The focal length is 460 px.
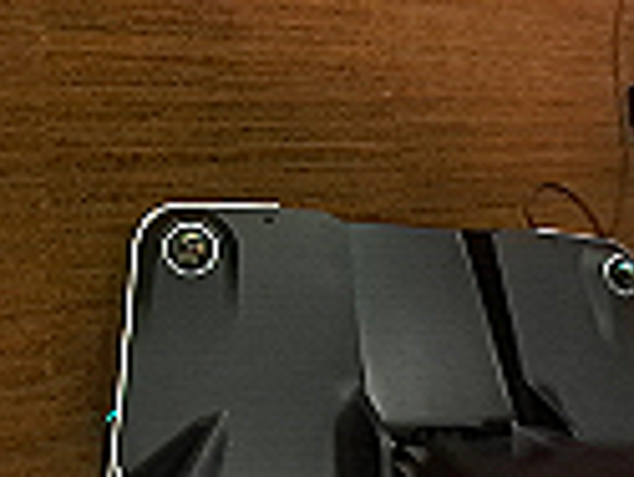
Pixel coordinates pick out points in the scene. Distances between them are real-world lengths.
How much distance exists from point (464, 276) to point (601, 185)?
0.401 metres

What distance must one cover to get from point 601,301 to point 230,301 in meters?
0.470

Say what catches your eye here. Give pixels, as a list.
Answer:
- thin cable (580,205)

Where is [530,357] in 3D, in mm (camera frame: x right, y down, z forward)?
(244, 137, 542)

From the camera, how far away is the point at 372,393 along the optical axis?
483 mm

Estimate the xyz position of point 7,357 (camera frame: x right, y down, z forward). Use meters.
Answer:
(-0.404, 0.156, 0.580)

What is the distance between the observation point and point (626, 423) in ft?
1.822

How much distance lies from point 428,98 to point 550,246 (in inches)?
15.48

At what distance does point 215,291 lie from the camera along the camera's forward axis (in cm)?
45.3

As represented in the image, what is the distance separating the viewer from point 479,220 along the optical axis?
25.74 inches

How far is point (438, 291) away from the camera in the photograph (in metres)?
0.553

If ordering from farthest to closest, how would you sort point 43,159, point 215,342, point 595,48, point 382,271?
1. point 595,48
2. point 43,159
3. point 382,271
4. point 215,342

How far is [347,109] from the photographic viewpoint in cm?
87.2

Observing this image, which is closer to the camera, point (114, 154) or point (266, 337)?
point (266, 337)

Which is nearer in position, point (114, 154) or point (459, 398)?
point (459, 398)

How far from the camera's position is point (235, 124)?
31.97 inches

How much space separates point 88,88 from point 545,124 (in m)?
0.814

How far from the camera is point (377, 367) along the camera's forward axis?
0.496 meters
